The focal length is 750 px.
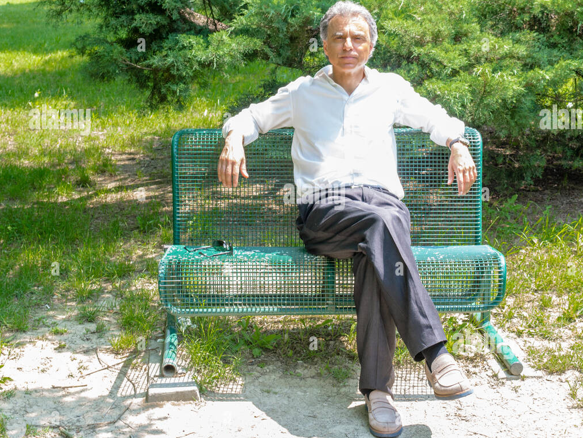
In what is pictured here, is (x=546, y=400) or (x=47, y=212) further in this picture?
(x=47, y=212)

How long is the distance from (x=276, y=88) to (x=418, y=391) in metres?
2.79

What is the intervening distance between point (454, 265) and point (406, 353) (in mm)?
594

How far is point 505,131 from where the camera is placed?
498 centimetres

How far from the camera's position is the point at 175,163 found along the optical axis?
162 inches

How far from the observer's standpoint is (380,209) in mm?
3474

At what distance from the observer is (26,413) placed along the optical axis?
11.4 feet

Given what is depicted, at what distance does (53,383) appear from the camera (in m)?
3.76

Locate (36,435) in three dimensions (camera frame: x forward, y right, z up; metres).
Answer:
(3.27, -1.10, -0.94)

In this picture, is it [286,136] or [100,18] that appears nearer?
[286,136]

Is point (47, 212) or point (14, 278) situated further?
point (47, 212)

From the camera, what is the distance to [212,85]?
878 centimetres

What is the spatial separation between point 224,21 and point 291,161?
1750 millimetres

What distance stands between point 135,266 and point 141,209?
3.60ft

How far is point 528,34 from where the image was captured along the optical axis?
206 inches

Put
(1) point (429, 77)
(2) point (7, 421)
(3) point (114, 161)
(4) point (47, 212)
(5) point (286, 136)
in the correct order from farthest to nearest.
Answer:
1. (3) point (114, 161)
2. (4) point (47, 212)
3. (1) point (429, 77)
4. (5) point (286, 136)
5. (2) point (7, 421)

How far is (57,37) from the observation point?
14.8m

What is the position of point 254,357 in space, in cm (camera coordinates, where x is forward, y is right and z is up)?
(401, -20, -74)

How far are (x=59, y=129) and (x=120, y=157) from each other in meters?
1.16

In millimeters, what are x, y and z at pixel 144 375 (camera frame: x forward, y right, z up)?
(3834, -749, -797)

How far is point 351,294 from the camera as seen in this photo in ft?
12.2

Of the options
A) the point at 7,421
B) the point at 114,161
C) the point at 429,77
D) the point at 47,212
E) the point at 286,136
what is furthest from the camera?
the point at 114,161

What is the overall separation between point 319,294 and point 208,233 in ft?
2.72
